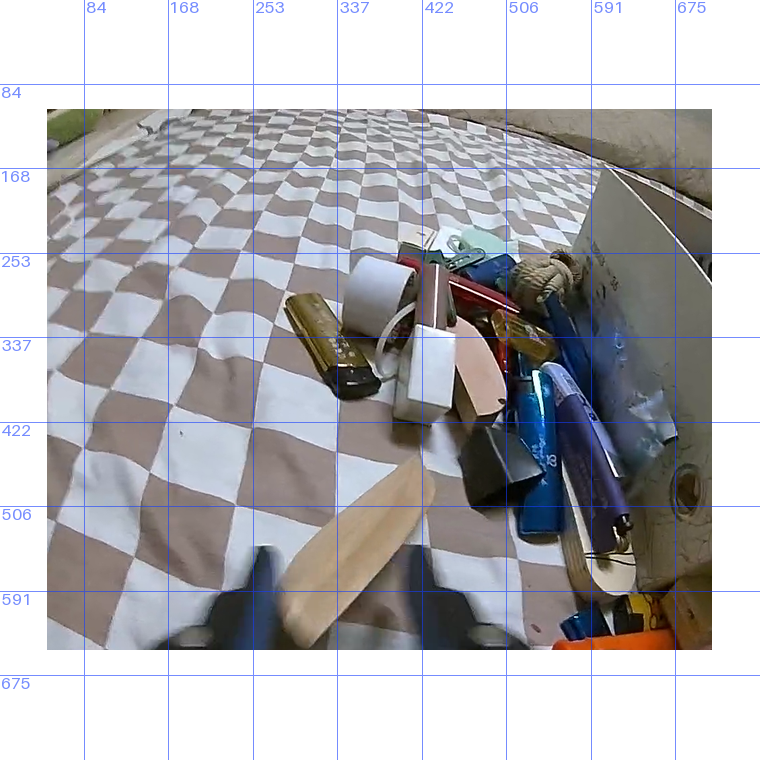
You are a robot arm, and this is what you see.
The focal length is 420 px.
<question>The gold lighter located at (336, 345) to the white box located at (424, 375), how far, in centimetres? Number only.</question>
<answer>5.5</answer>
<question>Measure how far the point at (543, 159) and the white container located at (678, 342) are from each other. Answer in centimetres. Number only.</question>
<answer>60.3</answer>
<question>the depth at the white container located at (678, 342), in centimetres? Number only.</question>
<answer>16.8</answer>
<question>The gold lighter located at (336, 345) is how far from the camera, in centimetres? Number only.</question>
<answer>21.7</answer>
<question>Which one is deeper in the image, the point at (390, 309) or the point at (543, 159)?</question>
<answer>point at (543, 159)</answer>
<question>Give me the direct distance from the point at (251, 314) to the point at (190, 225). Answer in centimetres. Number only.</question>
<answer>14.2</answer>
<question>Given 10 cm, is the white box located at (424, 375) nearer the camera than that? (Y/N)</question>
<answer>N</answer>
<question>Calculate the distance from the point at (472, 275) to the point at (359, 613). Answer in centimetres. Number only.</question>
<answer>21.7</answer>
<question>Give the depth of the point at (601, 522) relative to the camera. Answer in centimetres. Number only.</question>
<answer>15.4</answer>
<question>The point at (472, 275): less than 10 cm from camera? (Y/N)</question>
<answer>N</answer>
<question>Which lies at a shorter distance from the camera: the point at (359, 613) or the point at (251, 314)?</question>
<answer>point at (359, 613)</answer>
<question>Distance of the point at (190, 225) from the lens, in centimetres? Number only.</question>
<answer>30.3</answer>
